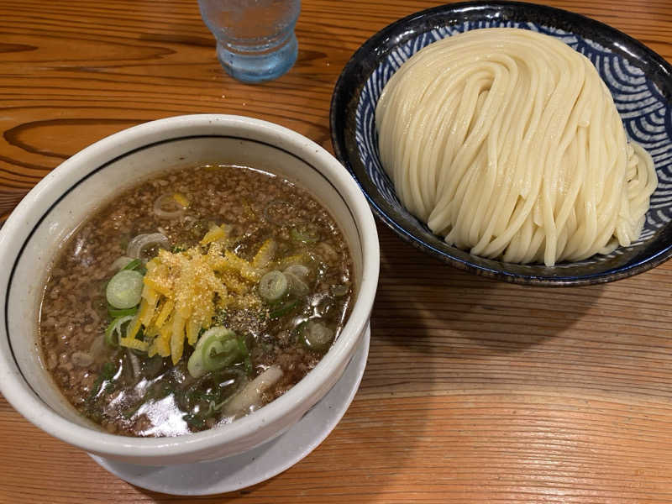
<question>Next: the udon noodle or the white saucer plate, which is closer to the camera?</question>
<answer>white saucer plate</answer>
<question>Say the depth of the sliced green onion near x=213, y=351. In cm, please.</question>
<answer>29.5</answer>
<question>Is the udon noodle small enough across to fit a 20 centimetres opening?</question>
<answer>Yes.</answer>
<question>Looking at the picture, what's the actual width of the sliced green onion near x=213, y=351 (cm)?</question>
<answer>1.6</answer>
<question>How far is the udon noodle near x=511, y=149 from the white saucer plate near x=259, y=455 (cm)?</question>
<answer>19.9</answer>
